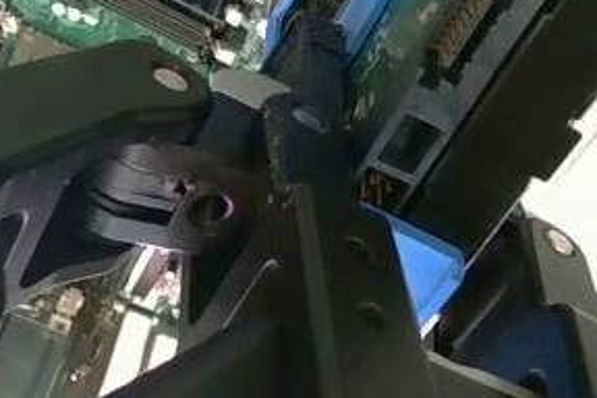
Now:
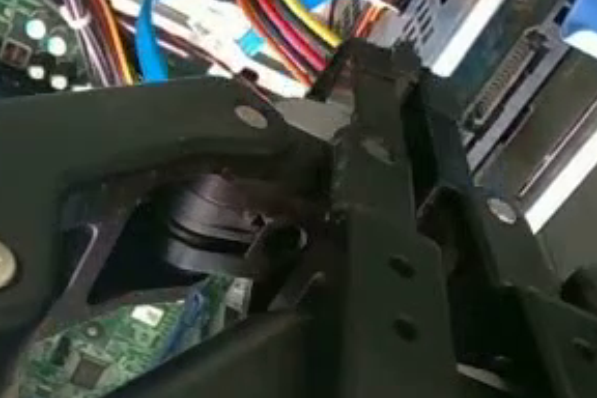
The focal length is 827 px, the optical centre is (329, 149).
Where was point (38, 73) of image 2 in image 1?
out of view
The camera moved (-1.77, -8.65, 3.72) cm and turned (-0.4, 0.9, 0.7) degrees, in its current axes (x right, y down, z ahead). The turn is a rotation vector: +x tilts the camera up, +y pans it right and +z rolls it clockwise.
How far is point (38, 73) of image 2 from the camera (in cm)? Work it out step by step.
Match in image 1: out of view, so can't triangulate
Depth ≈ 31.7 cm
